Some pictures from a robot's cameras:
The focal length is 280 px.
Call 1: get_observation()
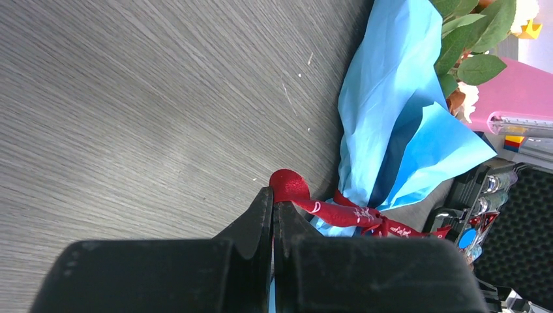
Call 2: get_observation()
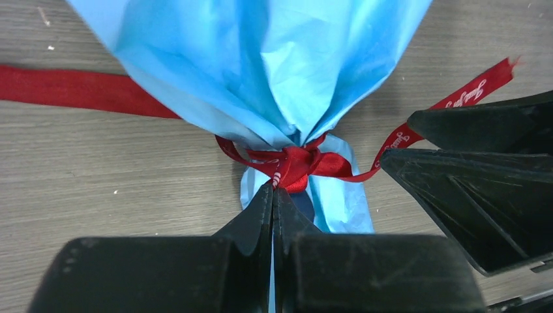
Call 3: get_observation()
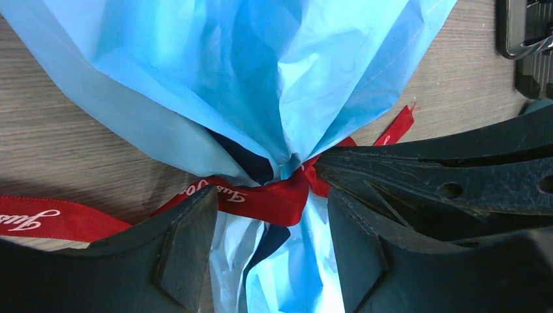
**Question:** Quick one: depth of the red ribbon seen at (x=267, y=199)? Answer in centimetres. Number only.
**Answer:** 13.3

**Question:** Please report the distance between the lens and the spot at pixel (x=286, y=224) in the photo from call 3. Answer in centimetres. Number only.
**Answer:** 13.5

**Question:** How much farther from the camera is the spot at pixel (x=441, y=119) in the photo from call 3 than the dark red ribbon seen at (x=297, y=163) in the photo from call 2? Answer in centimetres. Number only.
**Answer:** 17.4

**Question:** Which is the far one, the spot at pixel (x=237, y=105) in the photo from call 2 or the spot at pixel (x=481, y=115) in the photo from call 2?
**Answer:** spot at pixel (x=481, y=115) in the photo from call 2

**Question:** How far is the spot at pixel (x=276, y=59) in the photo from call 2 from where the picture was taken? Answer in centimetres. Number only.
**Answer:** 13.8

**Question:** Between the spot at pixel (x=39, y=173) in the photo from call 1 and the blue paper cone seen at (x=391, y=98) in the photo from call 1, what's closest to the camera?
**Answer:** spot at pixel (x=39, y=173) in the photo from call 1

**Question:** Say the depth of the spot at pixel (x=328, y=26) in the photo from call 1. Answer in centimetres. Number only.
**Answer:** 24.8

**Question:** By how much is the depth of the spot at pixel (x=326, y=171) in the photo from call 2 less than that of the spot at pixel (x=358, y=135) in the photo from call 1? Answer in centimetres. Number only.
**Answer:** 6.7

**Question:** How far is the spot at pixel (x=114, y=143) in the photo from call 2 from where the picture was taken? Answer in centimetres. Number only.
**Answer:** 19.8

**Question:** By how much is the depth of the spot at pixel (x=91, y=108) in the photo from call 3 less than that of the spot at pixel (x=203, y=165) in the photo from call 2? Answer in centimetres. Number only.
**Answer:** 12.4

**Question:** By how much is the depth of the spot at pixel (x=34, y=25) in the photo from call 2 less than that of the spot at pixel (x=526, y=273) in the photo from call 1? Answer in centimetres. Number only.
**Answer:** 53.3

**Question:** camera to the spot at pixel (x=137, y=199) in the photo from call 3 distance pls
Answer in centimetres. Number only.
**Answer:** 16.1

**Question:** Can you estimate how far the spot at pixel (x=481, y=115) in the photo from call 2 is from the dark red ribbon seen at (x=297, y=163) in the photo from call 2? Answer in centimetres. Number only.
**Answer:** 12.6

